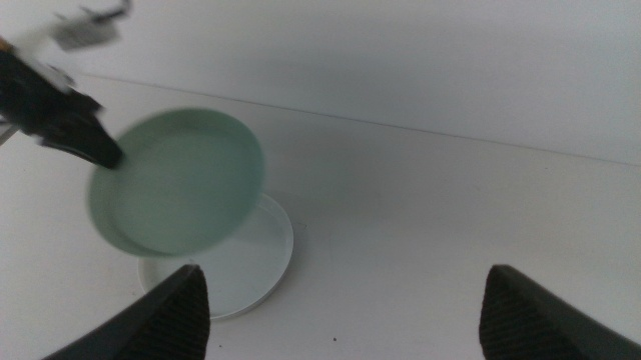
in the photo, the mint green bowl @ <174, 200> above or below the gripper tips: Above
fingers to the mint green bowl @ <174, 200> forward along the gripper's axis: 339 millimeters
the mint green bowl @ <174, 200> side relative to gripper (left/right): Left
